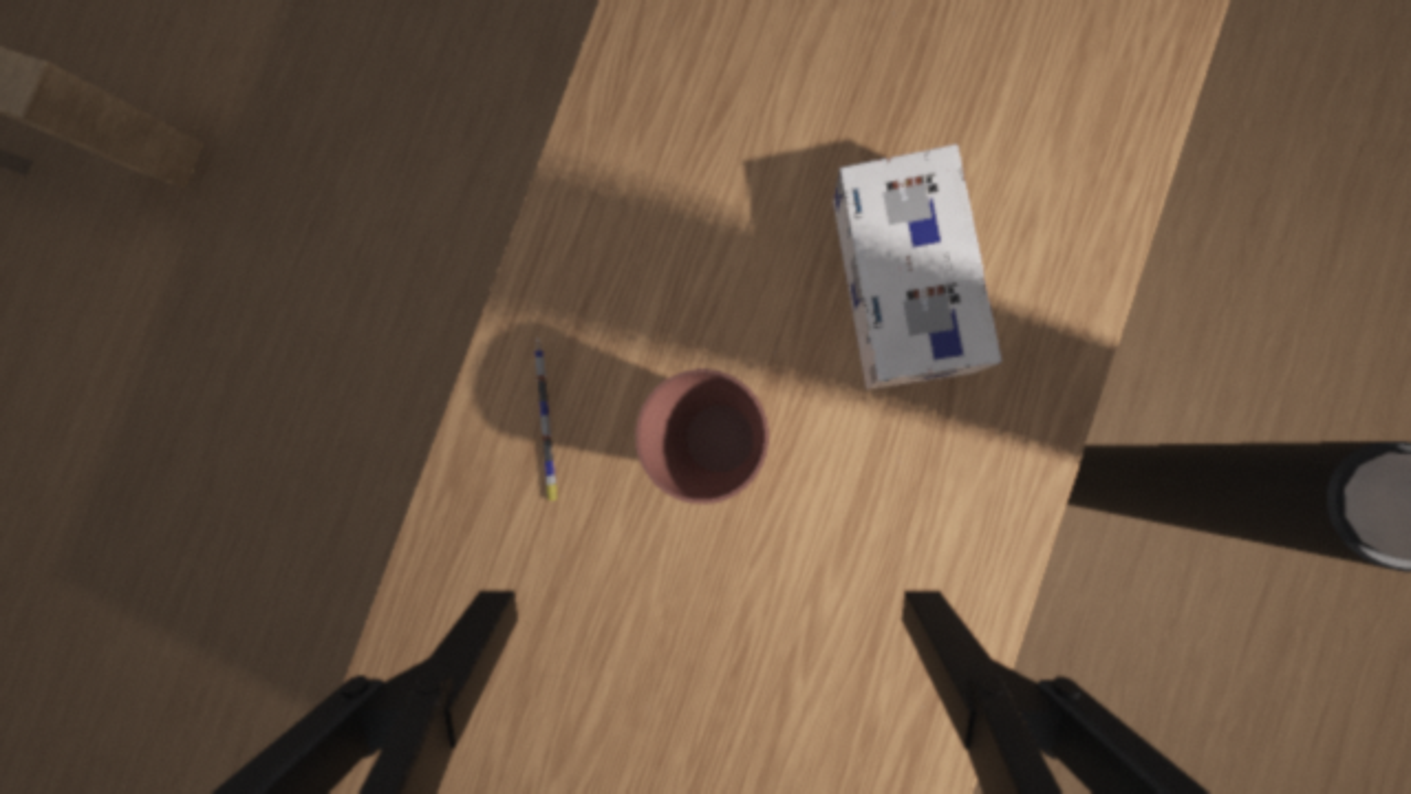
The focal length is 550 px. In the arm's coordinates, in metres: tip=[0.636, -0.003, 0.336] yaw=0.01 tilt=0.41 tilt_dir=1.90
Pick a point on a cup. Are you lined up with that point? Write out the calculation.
Cup: pixel (702, 435)
Where the gripper would land: (761, 498)
Offset right in the picture ≈ -0.049 m
Offset up in the picture ≈ 0.052 m
Picture right, in the arm's axes = (cos(yaw), sin(yaw)) = (cos(0.01), sin(0.01)) = (1.000, 0.010)
Picture up, in the arm's axes = (-sin(yaw), cos(yaw)) = (-0.010, 1.000)
Move = offset right × picture right + offset up × picture up = -0.049 × (1.000, 0.010) + 0.052 × (-0.010, 1.000) = (-0.050, 0.052) m
New position = tip + move = (0.636, -0.003) + (-0.050, 0.052) = (0.586, 0.049) m
Length of the move = √((-0.050)² + 0.052²) = 0.072 m
Lined up (within 0.02 m)? 0.072 ≥ 0.02, so no
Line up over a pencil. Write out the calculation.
Pencil: pixel (545, 424)
Where the gripper would land: (761, 498)
Offset right in the picture ≈ -0.188 m
Offset up in the picture ≈ 0.062 m
Picture right, in the arm's axes = (cos(yaw), sin(yaw)) = (cos(0.01), sin(0.01)) = (1.000, 0.010)
Picture up, in the arm's axes = (-sin(yaw), cos(yaw)) = (-0.010, 1.000)
Move = offset right × picture right + offset up × picture up = -0.188 × (1.000, 0.010) + 0.062 × (-0.010, 1.000) = (-0.189, 0.060) m
New position = tip + move = (0.636, -0.003) + (-0.189, 0.060) = (0.447, 0.057) m
Length of the move = √((-0.189)² + 0.060²) = 0.198 m
Lined up before moving (within 0.02 m)? 0.198 ≥ 0.02, so no
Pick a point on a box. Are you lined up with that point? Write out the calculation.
Box: pixel (913, 270)
Where the gripper would land: (761, 498)
Offset right in the picture ≈ 0.116 m
Offset up in the picture ≈ 0.171 m
Picture right, in the arm's axes = (cos(yaw), sin(yaw)) = (cos(0.01), sin(0.01)) = (1.000, 0.010)
Picture up, in the arm's axes = (-sin(yaw), cos(yaw)) = (-0.010, 1.000)
Move = offset right × picture right + offset up × picture up = 0.116 × (1.000, 0.010) + 0.171 × (-0.010, 1.000) = (0.114, 0.172) m
New position = tip + move = (0.636, -0.003) + (0.114, 0.172) = (0.750, 0.169) m
Length of the move = √(0.114² + 0.172²) = 0.206 m
Lined up (within 0.02 m)? 0.206 ≥ 0.02, so no
